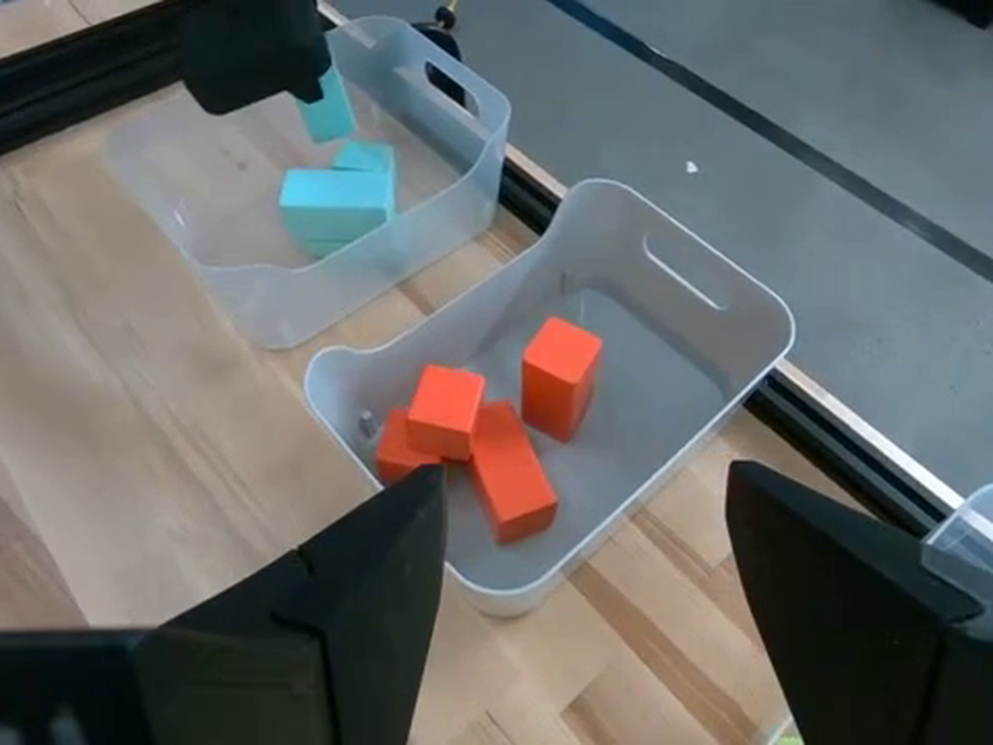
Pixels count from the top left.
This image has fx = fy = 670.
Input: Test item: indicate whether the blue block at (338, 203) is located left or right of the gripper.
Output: Pretty sure it's left.
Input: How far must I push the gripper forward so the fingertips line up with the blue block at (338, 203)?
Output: About 0.304 m, forward only.
